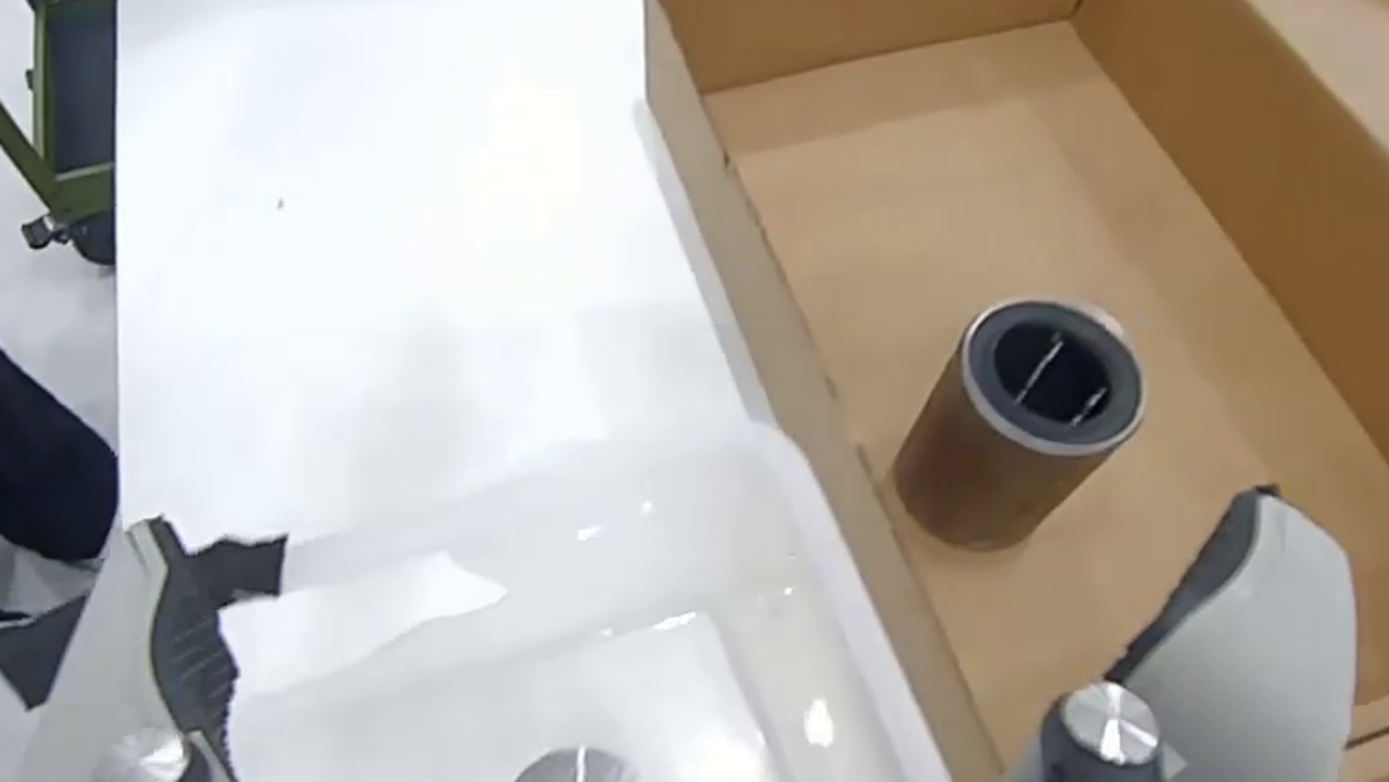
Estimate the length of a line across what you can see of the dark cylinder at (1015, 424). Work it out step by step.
Physical size: about 5.0 cm
Endpoints: (950, 359), (1079, 488)
Size in pixels = sqrt((1079 - 950)^2 + (488 - 359)^2) = 182 px
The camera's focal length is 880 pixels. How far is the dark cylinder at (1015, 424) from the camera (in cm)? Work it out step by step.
Depth = focal length * physical size / size in pixels = 880 * 5.0 / 182 = 24.2 cm
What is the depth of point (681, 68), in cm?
31.0
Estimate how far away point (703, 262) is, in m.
0.340
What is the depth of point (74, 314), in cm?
115.8
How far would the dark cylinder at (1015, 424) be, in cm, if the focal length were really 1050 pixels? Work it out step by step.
Depth = focal length * physical size / size in pixels = 1050 * 5.0 / 182 = 28.8 cm
